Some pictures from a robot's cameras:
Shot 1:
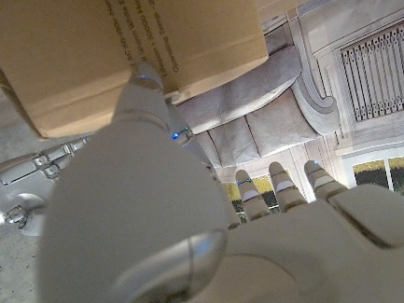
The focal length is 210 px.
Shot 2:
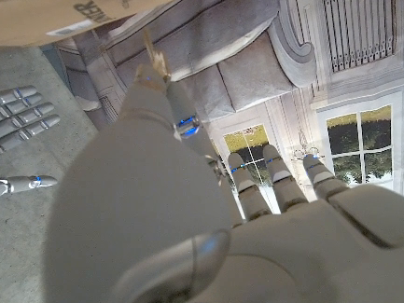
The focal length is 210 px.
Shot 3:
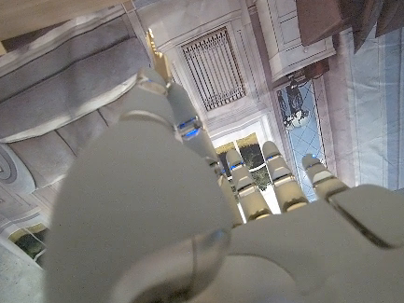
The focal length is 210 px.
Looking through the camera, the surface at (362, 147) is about seventy-five centimetres away.
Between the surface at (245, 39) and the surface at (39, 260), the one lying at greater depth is the surface at (39, 260).
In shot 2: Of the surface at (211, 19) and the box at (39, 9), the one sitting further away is the surface at (211, 19).
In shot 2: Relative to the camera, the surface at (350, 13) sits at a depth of forty-six centimetres.
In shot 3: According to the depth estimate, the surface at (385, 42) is sixty-one centimetres from the camera.
